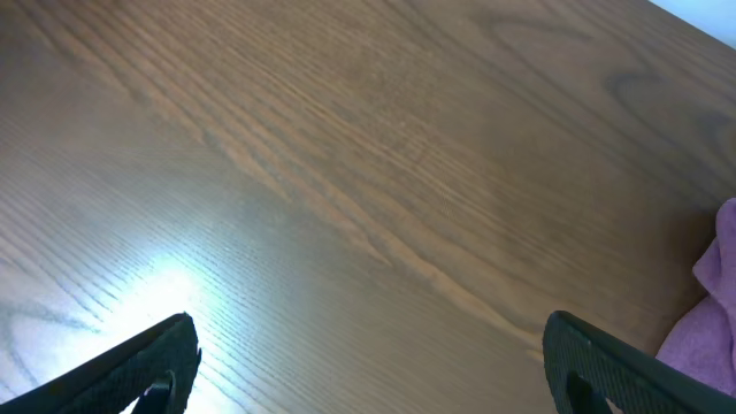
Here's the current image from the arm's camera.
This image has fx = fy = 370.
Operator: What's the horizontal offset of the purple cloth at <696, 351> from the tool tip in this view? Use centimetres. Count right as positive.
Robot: +27.9
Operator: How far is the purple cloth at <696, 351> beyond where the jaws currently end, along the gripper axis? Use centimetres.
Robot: 16.3
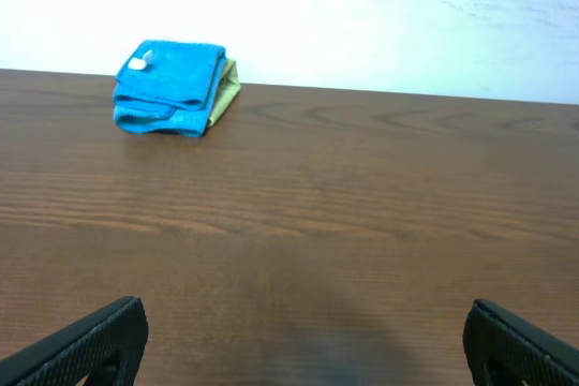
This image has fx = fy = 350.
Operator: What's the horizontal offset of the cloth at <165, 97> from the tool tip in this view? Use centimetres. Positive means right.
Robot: -17.1
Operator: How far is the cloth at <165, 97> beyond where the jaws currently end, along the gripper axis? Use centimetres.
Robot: 37.0
